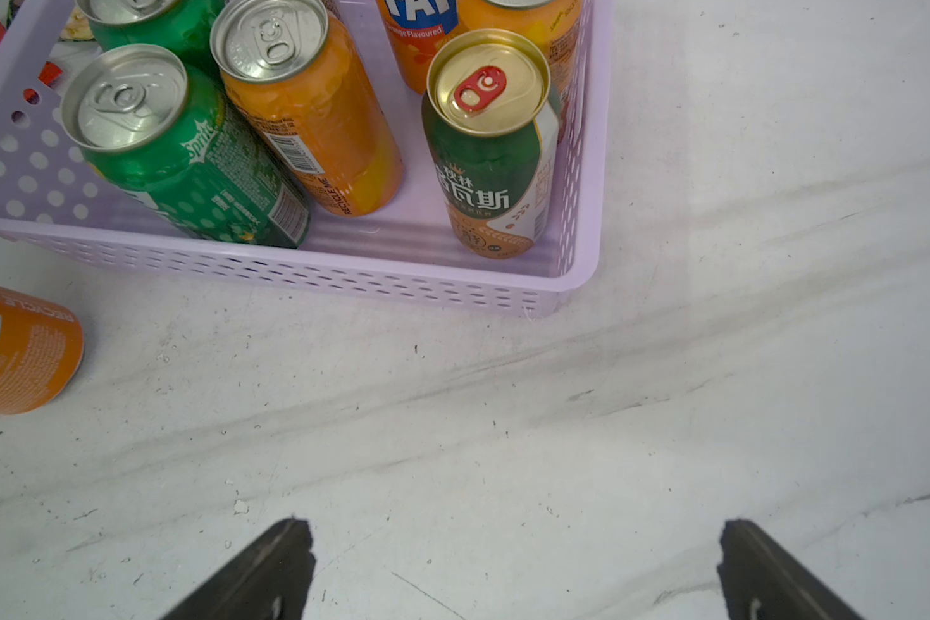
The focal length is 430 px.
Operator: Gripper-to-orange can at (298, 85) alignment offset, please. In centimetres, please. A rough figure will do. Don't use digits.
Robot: Left: ten centimetres, then up: eight centimetres.
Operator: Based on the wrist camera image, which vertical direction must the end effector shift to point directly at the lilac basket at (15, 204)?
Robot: Up.
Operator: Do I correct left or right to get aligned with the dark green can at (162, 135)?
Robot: Left.
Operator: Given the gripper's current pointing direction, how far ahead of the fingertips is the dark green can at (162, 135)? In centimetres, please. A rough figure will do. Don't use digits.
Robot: Thirteen centimetres.
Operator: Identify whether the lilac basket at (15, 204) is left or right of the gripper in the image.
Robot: Left.
